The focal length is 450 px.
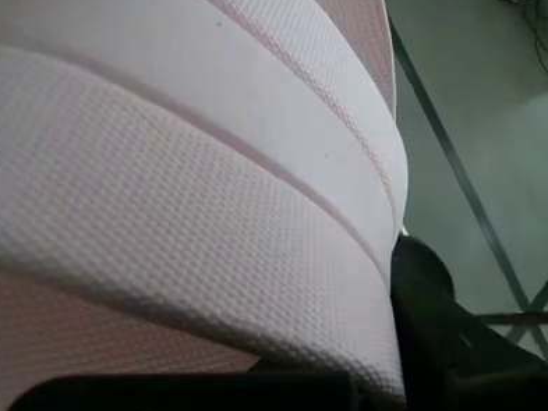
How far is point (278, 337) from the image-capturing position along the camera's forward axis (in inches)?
2.67

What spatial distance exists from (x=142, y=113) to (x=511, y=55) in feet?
8.833

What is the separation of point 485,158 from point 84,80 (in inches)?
84.52

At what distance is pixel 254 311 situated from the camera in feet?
0.224

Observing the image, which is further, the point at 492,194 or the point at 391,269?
the point at 492,194

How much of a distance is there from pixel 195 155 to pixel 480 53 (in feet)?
7.956

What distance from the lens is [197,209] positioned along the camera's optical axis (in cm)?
7.1

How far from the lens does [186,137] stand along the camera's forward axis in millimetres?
73

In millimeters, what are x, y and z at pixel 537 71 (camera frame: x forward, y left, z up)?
(2396, -1500, 766)

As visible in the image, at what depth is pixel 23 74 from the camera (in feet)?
0.228

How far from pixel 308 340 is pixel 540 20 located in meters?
3.079

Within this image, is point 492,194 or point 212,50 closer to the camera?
point 212,50

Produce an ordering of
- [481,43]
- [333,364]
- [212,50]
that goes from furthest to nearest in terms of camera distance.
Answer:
[481,43], [212,50], [333,364]

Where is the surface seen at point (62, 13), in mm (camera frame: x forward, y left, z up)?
(77, 34, 31)

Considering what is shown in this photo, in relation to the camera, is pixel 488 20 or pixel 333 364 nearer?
pixel 333 364

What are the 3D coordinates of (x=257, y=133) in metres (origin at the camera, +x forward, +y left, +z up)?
(0.080, 0.003, 0.013)

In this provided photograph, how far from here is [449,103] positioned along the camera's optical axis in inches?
75.28

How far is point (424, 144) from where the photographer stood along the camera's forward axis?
176.2cm

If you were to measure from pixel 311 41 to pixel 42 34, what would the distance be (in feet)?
0.160

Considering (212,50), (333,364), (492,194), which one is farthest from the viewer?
(492,194)

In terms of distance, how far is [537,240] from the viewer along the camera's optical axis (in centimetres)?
202.2

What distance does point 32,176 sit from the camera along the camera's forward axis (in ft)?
0.207

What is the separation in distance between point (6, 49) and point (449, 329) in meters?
0.080
